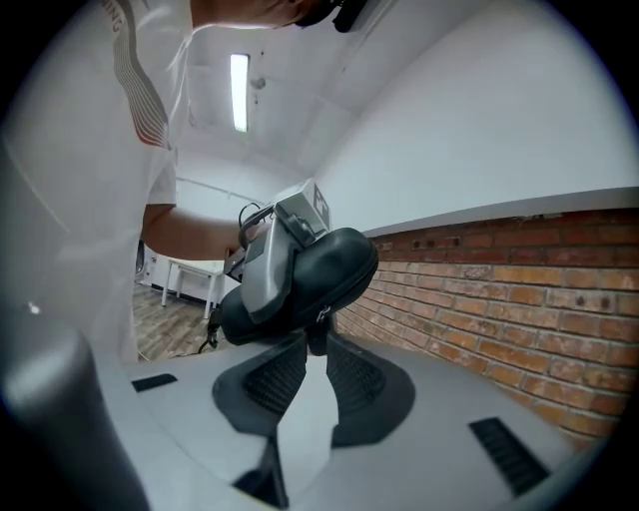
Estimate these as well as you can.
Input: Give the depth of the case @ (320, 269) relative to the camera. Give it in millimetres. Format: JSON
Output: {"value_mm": 105}
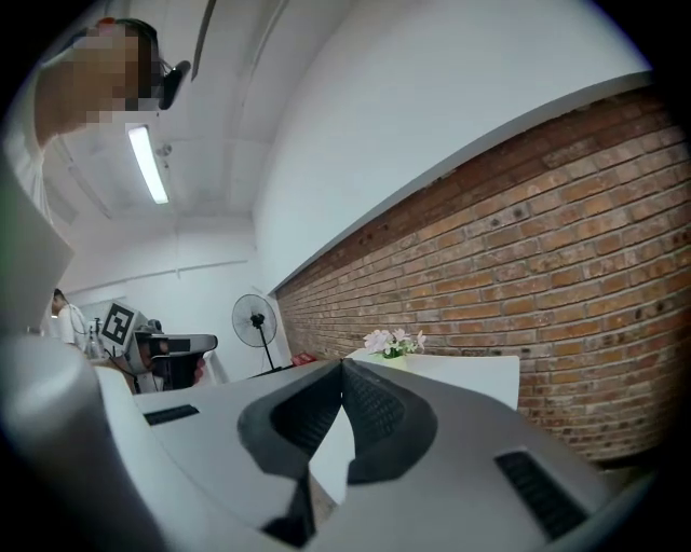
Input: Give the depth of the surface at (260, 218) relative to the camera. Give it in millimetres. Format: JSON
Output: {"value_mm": 2346}
